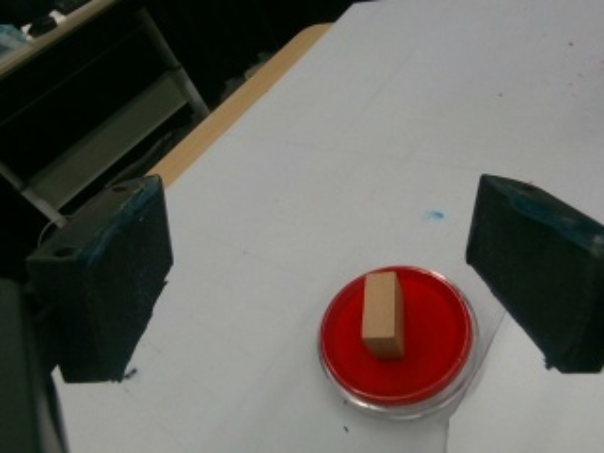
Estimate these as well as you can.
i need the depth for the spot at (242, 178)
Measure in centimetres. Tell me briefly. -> The spot at (242, 178) sits 37.3 centimetres from the camera.
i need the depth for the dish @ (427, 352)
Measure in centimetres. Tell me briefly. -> The dish @ (427, 352) sits 19.2 centimetres from the camera.
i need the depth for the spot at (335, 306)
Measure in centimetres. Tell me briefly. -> The spot at (335, 306) sits 22.5 centimetres from the camera.
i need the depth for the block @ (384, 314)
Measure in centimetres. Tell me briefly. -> The block @ (384, 314) sits 18.6 centimetres from the camera.
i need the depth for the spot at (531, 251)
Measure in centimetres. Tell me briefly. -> The spot at (531, 251) sits 8.4 centimetres from the camera.
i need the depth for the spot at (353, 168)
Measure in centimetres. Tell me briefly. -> The spot at (353, 168) sits 32.4 centimetres from the camera.
